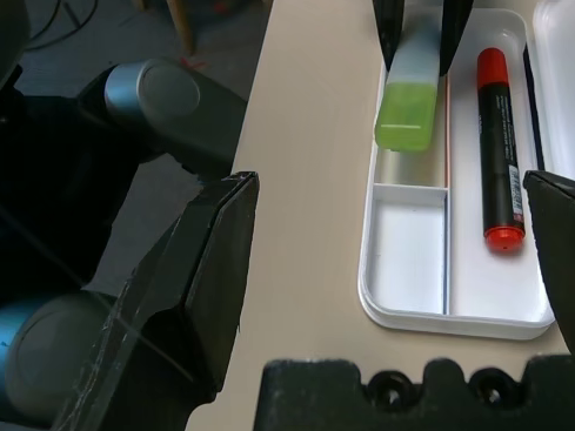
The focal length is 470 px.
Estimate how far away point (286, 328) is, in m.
0.200
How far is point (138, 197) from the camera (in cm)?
101.7
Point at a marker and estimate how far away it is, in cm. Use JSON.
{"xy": [501, 209], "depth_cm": 21.2}
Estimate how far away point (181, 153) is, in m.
0.460
